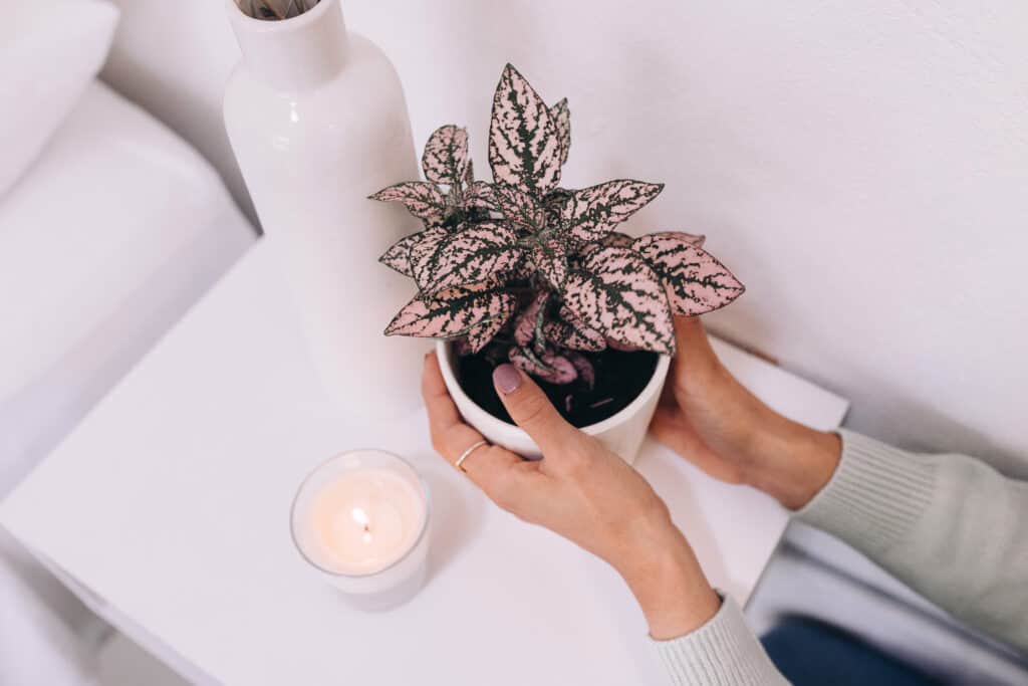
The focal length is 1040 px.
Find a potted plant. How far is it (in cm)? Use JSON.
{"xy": [544, 277], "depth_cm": 47.3}
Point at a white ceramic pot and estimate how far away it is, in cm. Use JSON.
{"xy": [606, 431], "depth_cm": 51.9}
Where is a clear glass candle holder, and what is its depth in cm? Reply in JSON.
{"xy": [364, 527], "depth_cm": 57.8}
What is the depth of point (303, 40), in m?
0.46
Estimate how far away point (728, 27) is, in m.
0.51
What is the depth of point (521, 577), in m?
0.61
